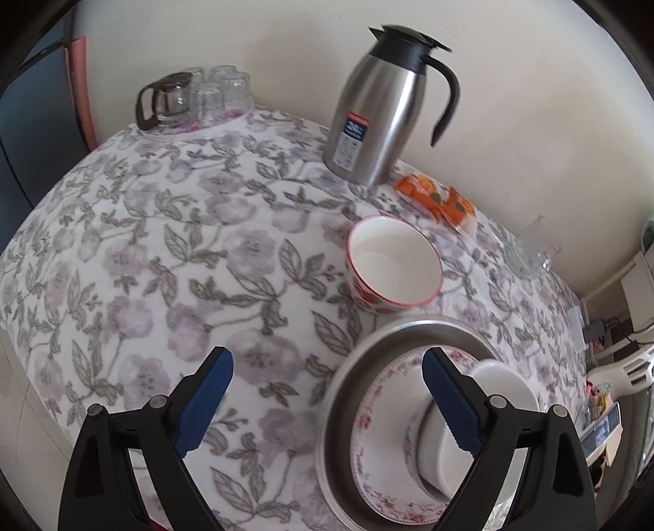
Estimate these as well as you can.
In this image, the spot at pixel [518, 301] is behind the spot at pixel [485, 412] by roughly 12 inches.
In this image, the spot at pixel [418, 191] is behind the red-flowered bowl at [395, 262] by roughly 2 inches.
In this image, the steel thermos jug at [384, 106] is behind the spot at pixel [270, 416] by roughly 3 inches.
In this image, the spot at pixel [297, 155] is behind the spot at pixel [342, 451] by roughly 9 inches.
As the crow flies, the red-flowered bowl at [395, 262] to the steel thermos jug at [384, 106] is 9 inches.
